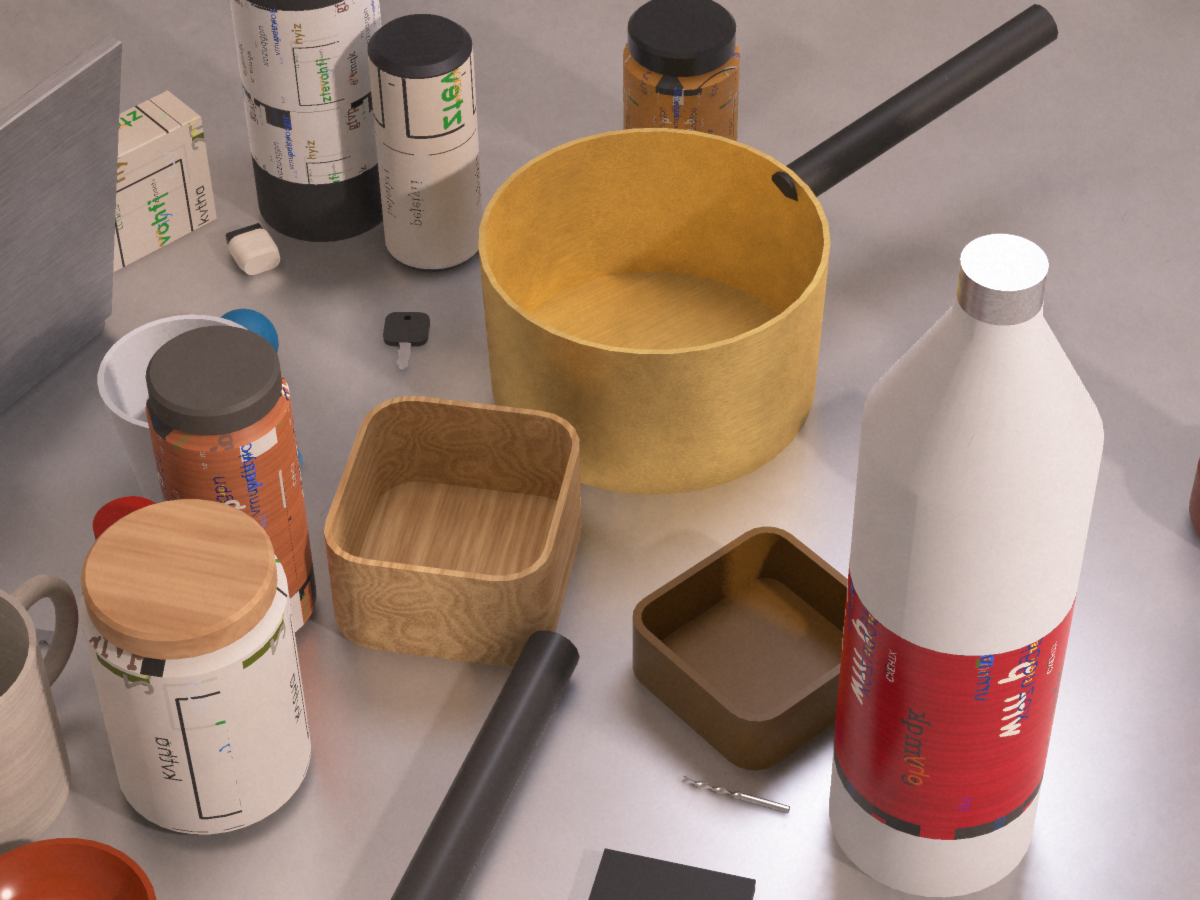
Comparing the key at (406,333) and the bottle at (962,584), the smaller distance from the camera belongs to the bottle.
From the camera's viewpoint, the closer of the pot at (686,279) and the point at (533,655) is the point at (533,655).
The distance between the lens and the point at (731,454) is 1.209 meters.
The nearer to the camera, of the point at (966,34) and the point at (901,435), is the point at (901,435).
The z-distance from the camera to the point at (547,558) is 1.110 meters.
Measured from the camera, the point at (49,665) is 1.110 meters away.
